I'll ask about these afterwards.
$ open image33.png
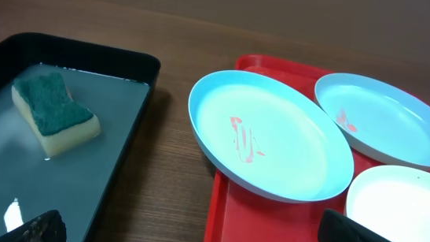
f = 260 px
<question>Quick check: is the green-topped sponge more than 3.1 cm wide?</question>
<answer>Yes</answer>
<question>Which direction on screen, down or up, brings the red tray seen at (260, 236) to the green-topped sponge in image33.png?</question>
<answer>Up</answer>
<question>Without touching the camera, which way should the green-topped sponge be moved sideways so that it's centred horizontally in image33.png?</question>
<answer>Right</answer>
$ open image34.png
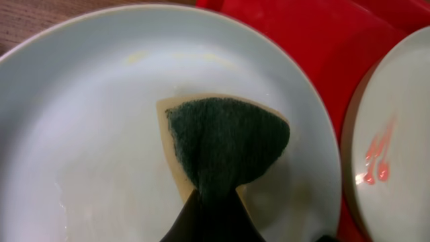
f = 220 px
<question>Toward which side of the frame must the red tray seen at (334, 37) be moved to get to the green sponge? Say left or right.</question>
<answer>Left</answer>
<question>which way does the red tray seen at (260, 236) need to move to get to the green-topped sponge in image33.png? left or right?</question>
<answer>Left</answer>
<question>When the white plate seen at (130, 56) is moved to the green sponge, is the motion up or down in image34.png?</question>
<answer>Down</answer>
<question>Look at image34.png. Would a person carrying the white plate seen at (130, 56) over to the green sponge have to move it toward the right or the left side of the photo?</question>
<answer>Right</answer>
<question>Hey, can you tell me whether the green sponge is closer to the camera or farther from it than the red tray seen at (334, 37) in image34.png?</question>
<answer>Closer</answer>
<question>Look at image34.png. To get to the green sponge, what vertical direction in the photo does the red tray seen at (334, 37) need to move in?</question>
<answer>Down</answer>
